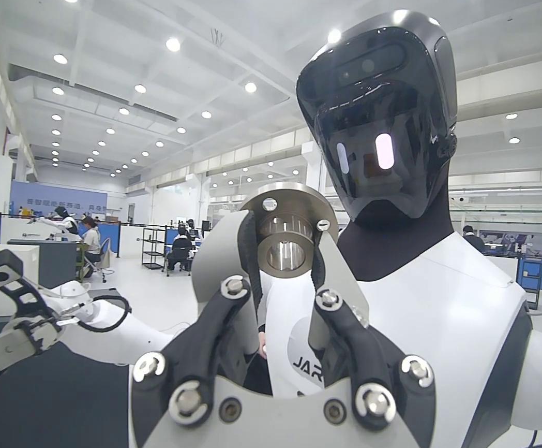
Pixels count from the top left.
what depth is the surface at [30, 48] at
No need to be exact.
4.9 metres
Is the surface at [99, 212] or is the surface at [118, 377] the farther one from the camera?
the surface at [99, 212]
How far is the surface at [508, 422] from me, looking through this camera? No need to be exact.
0.2 metres
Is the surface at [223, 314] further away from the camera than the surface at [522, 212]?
no
